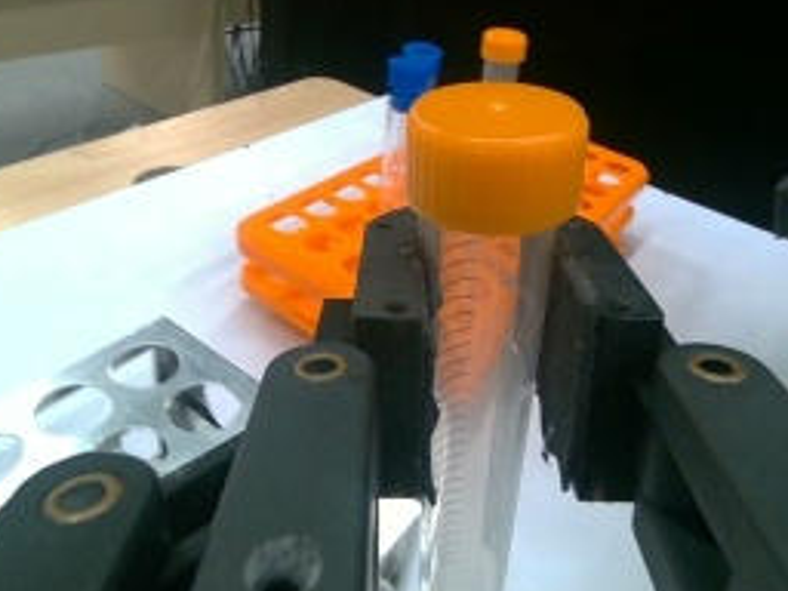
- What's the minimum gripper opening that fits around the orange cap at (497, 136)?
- 0.02m.
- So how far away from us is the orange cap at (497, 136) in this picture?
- 0.08m.
